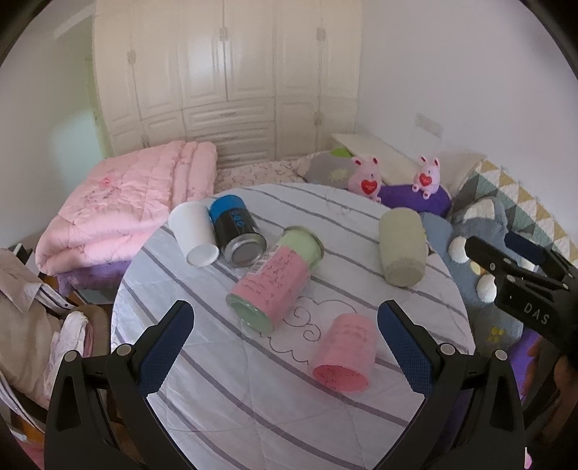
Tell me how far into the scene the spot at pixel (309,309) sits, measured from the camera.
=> Around 0.27 meters
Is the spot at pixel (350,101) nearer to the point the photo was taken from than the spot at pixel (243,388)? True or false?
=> False
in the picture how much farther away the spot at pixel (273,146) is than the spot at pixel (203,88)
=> Around 0.48 meters
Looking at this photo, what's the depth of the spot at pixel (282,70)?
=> Around 1.48 meters
